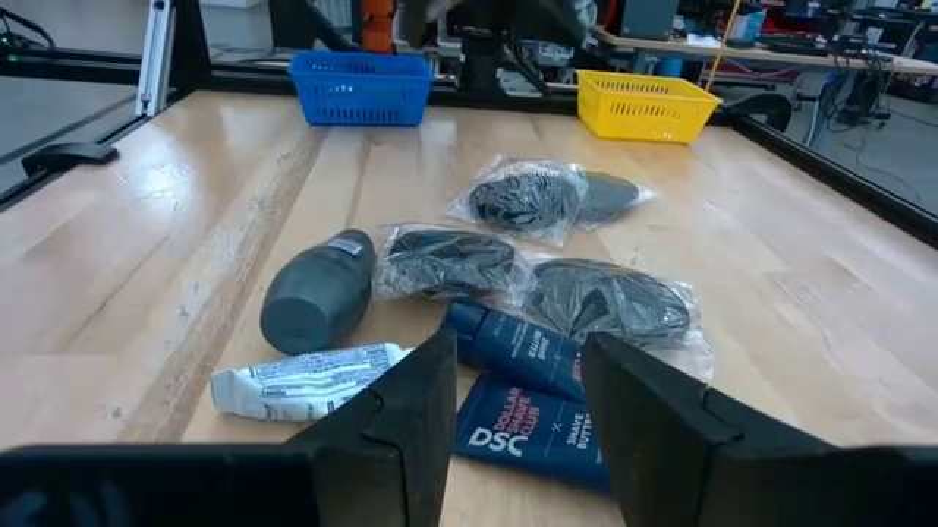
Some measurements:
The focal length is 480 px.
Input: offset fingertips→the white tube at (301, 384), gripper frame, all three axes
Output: Left by 8.1 centimetres; down by 5.9 centimetres; forward by 7.3 centimetres.
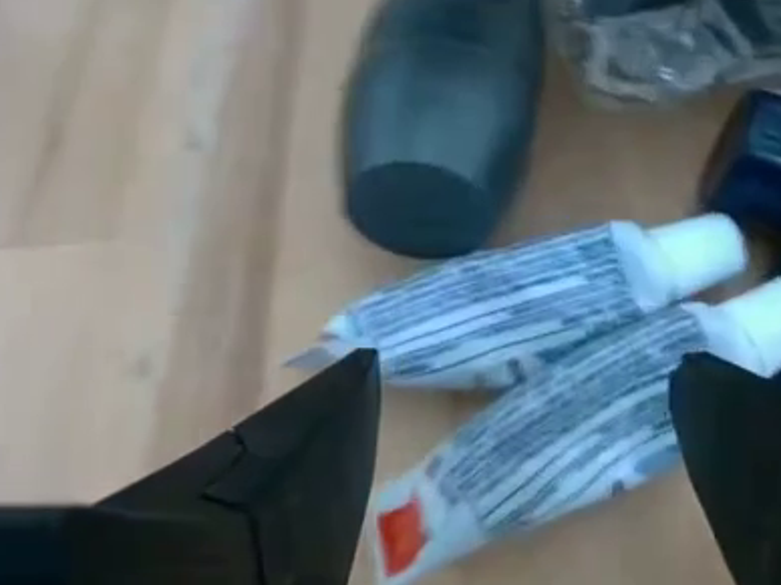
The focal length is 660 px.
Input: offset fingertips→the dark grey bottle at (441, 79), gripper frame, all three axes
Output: Left by 1.4 centimetres; up by 4.4 centimetres; forward by 4.3 centimetres.
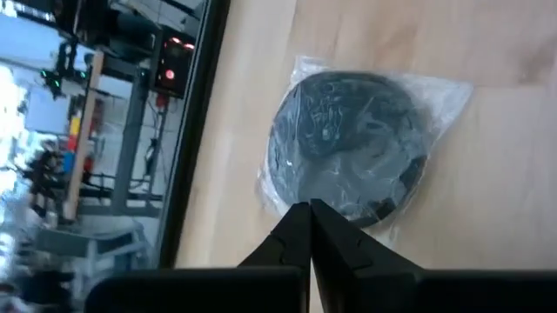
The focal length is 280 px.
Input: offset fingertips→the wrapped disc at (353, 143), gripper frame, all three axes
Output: Right by 1.9 centimetres; up by 2.4 centimetres; forward by 1.0 centimetres.
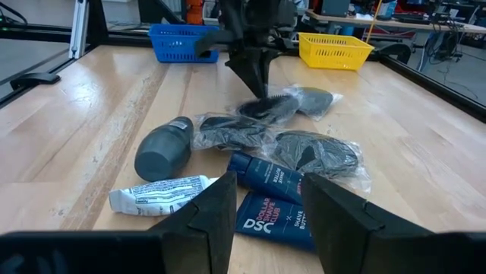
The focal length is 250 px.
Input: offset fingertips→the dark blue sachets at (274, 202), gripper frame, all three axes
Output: Right by 1.5 centimetres; down by 7.0 centimetres; forward by 8.6 centimetres.
